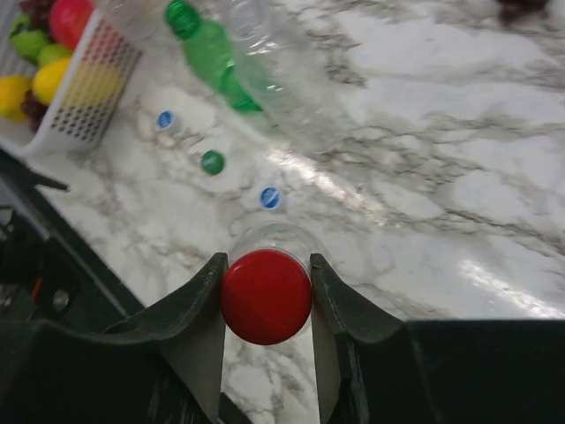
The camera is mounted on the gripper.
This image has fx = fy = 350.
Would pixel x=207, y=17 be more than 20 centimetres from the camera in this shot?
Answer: Yes
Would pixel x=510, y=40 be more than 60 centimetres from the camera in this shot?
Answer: No
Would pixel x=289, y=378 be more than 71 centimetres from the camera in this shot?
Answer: No
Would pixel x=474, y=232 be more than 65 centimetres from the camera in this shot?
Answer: No
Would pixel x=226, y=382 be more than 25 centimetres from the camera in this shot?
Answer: Yes
